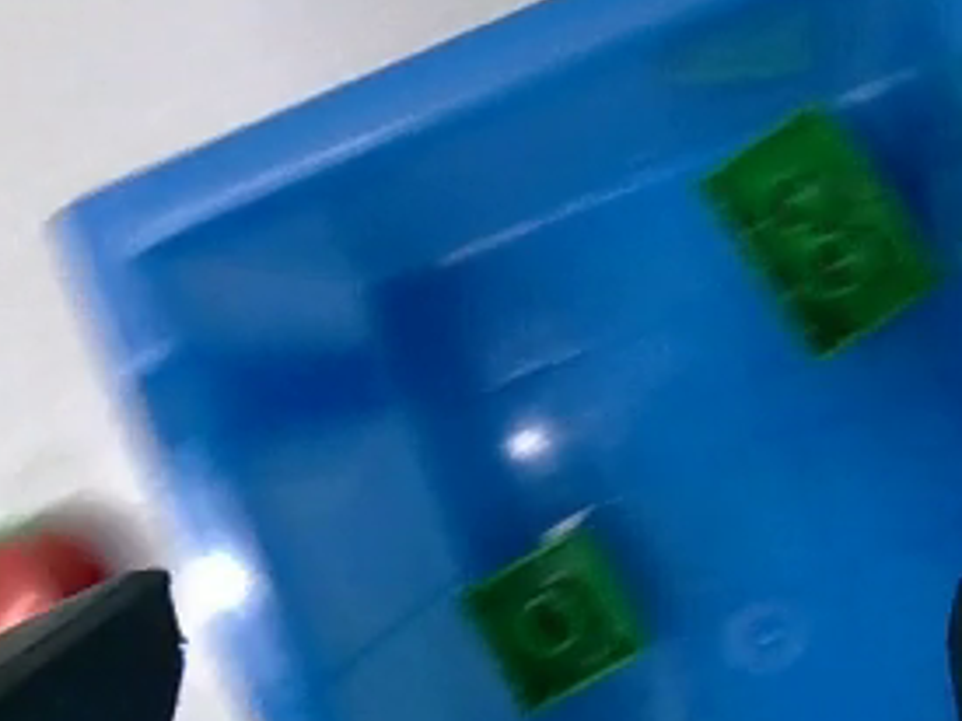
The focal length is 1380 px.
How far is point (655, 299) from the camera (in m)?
0.317
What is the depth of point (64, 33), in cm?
33.2
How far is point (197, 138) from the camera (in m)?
0.330
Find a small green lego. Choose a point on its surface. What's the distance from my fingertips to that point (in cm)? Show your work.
Where the fingertips would meet: at (557, 611), depth ≈ 14.9 cm
Small green lego: at (802, 197), depth ≈ 29.0 cm
Forward = object depth − fingertip depth = 29.0 − 14.9 = 14.1 cm
Right of the fingertips ≈ 4.6 cm
Down from the fingertips ≈ -6.9 cm
Distance = √(forward² + right² + down²) = √(14.1² + 4.6² + (-6.9)²) = 16.4 cm
